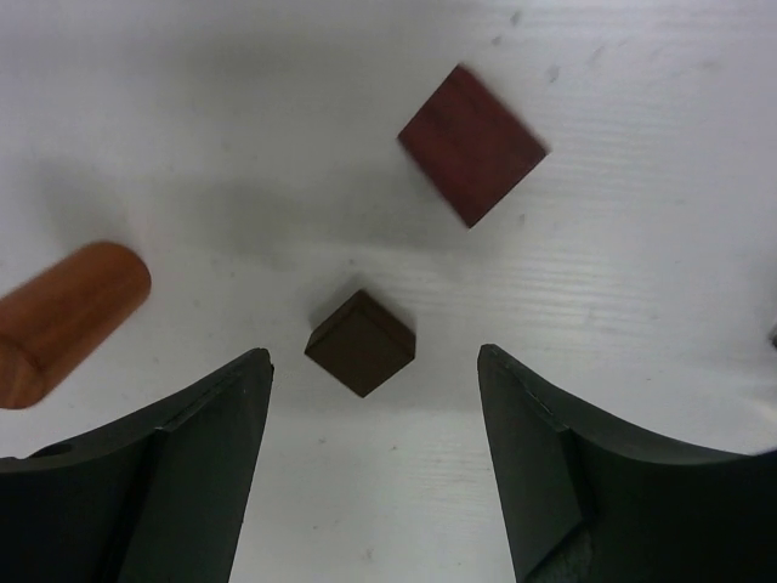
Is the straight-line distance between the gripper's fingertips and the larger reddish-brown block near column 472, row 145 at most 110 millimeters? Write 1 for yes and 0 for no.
1
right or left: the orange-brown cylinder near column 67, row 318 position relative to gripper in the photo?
left
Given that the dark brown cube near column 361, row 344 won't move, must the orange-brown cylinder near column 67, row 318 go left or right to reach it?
right
